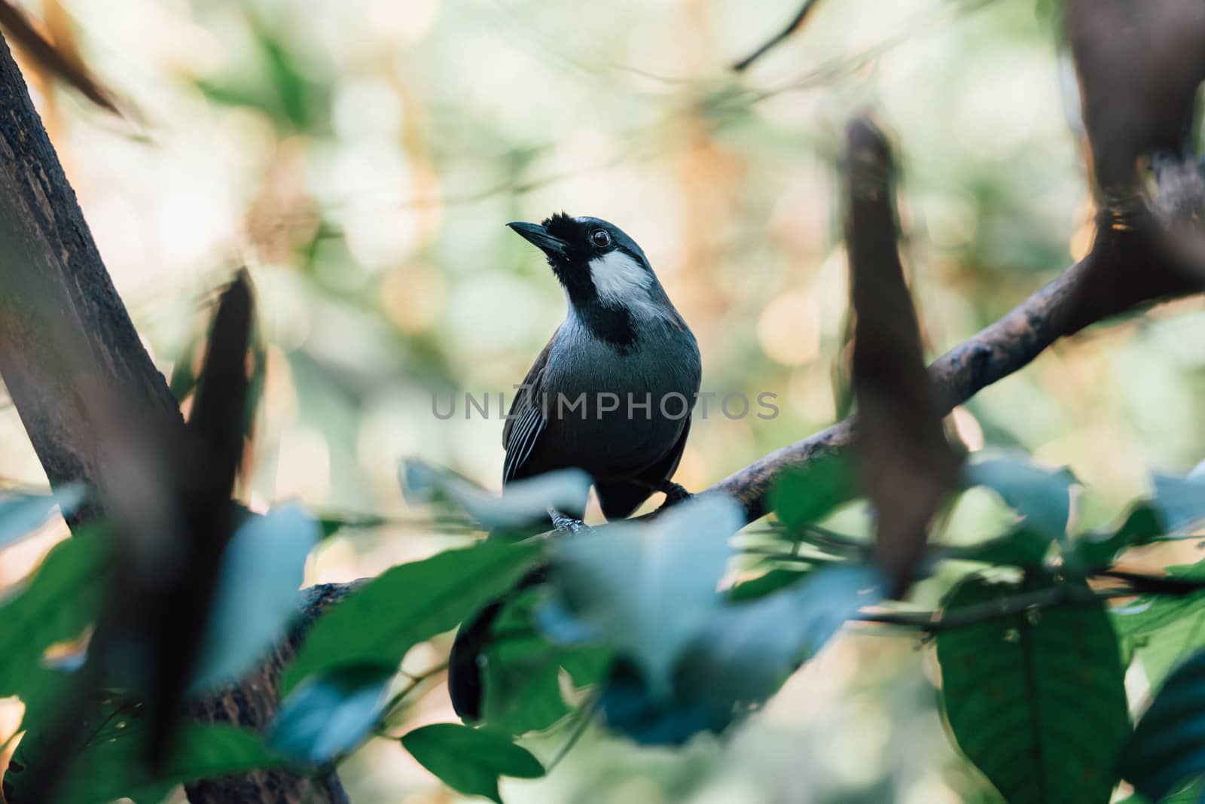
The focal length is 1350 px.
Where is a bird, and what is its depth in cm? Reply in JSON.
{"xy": [593, 396], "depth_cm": 58.2}
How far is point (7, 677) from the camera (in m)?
0.227
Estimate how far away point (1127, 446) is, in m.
0.838
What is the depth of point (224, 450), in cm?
20.5
